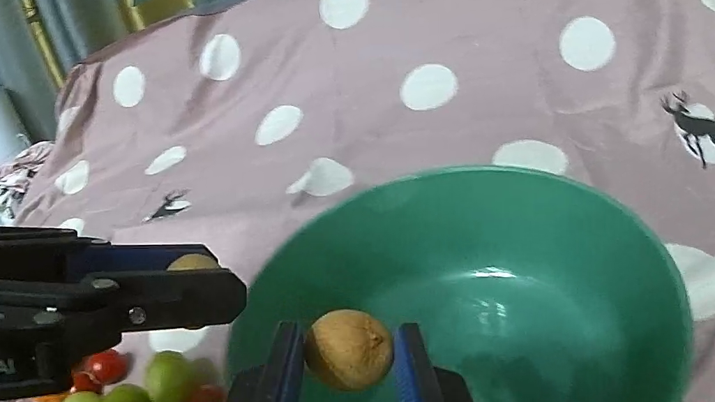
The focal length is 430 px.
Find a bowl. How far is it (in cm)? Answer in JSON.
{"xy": [533, 287], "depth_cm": 24.3}
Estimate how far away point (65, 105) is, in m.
0.652
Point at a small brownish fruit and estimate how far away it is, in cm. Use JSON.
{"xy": [348, 347], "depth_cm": 11.6}
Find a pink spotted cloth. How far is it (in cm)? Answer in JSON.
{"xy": [538, 38], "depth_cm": 43.7}
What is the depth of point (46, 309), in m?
0.084
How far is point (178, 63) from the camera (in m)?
0.603
